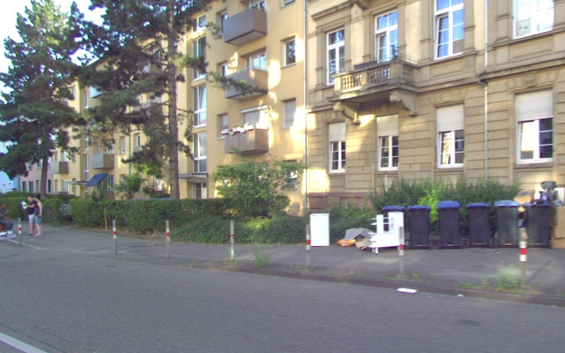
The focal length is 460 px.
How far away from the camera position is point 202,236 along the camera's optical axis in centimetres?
1466

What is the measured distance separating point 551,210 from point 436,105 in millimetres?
6344

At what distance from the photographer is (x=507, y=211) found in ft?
34.6

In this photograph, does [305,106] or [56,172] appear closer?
[305,106]

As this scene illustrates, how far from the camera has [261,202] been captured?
53.8 ft

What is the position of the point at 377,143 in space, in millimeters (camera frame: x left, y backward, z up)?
(-3687, -17757, 1229)

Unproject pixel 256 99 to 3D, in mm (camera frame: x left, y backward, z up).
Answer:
(1237, -23068, 3665)

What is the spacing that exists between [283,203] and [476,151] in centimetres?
846

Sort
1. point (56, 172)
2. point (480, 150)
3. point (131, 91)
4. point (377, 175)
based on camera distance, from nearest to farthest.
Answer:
point (480, 150) → point (377, 175) → point (131, 91) → point (56, 172)

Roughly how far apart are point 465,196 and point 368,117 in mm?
6382

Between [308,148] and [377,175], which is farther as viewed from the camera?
[308,148]

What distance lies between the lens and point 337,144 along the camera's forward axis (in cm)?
1926

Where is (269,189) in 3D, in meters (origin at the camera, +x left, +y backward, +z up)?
(0.43, -16.59, -0.47)

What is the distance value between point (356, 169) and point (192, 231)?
6875 mm

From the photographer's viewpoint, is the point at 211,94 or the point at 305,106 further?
the point at 211,94

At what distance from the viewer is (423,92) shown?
52.2 feet

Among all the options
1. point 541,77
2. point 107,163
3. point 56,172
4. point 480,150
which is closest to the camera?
point 541,77

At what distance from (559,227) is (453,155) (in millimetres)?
5444

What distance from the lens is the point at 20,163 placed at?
1321 inches

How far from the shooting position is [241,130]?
22229 mm

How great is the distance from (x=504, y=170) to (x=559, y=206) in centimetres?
337

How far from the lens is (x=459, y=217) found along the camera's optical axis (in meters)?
11.0

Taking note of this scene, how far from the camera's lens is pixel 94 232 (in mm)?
18936
